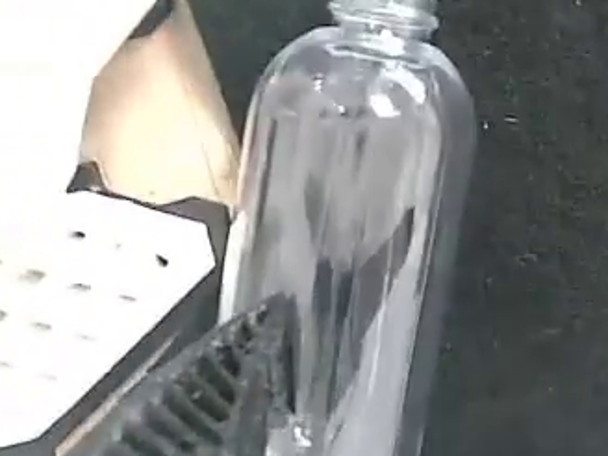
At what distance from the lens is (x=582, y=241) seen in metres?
0.167

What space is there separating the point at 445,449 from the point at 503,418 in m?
0.014

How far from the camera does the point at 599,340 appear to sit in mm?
169

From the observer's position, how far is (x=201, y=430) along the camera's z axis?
105mm

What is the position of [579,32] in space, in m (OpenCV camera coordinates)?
(0.054, -0.039, 0.163)

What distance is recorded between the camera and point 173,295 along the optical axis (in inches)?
6.67

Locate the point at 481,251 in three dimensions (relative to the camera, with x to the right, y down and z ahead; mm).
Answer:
(36, 5, 170)

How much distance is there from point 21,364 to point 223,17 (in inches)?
3.06

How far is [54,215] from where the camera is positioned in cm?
16.4

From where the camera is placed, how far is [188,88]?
0.176 metres

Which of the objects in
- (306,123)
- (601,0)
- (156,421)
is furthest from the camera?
(601,0)

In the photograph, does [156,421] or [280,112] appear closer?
[156,421]

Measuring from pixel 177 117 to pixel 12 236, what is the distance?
40 millimetres

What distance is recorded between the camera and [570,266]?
168 millimetres

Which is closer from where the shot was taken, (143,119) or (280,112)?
(280,112)

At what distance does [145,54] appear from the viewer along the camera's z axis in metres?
0.176

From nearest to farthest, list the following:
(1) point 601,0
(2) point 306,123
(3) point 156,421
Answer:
1. (3) point 156,421
2. (2) point 306,123
3. (1) point 601,0

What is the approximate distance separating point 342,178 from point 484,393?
6.6cm

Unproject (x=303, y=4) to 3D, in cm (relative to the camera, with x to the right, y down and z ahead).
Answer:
(0.0, -4.5, 16.8)

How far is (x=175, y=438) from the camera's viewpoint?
0.103m

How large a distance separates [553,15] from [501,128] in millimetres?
24

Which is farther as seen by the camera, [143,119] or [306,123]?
[143,119]

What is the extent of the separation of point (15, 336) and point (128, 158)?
0.042 meters
